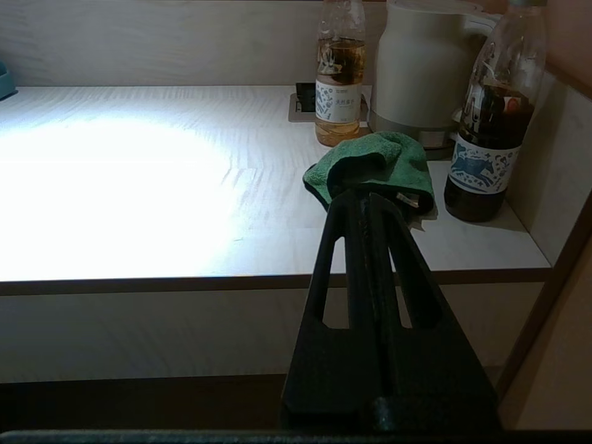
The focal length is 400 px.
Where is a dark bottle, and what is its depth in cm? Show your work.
Location: (512, 57)
Opposite edges: (465, 101), (531, 116)
Apparent span = sqrt((531 - 465)^2 + (116 - 101)^2) = 68 px
Real span ≈ 6.2 cm
Depth = focal length * real span / apparent span = 400 * 6.2 / 68 = 36.5 cm
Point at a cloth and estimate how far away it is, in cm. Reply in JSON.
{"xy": [374, 162], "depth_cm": 43.1}
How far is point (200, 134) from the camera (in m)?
0.593
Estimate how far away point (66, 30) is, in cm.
68.3
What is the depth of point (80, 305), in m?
0.381
